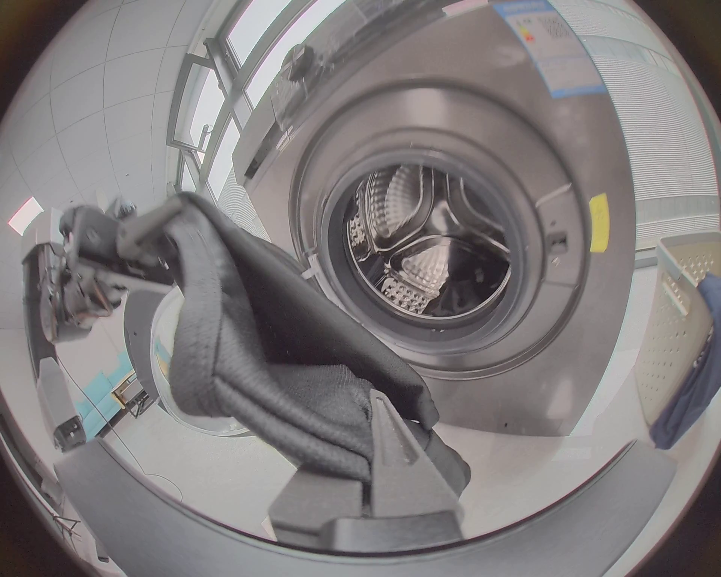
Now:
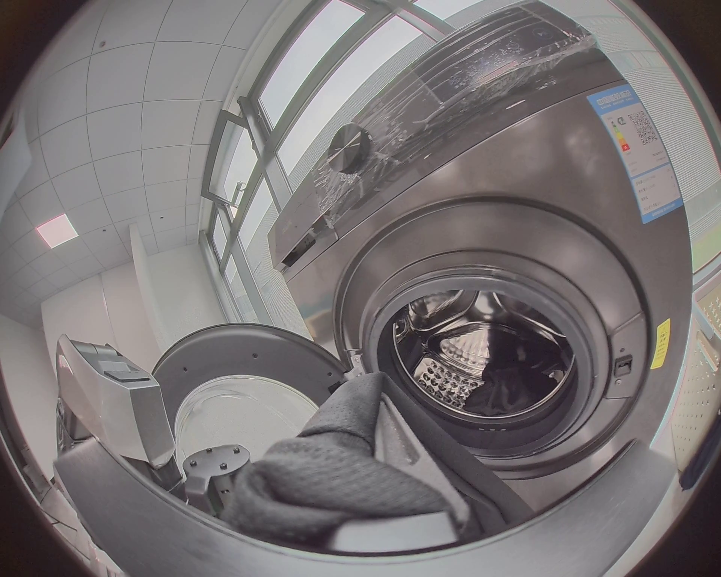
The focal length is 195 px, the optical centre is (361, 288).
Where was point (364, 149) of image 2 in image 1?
[308, 60]
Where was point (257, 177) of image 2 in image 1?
[224, 117]
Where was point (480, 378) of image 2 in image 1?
[437, 293]
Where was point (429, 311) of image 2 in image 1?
[390, 230]
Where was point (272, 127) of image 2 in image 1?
[240, 65]
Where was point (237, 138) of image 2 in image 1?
[203, 80]
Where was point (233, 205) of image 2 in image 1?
[200, 150]
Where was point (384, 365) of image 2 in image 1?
[337, 261]
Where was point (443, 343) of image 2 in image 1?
[404, 262]
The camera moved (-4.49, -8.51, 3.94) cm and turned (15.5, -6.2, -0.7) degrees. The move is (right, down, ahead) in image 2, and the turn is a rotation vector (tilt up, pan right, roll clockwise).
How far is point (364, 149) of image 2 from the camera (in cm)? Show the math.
Match in image 1: (308, 60)
Lens distortion: too large to triangulate
Estimated depth: about 18.2 cm
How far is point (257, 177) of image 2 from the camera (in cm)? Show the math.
Match in image 1: (224, 117)
Lens distortion: too large to triangulate
Estimated depth: about 163.1 cm
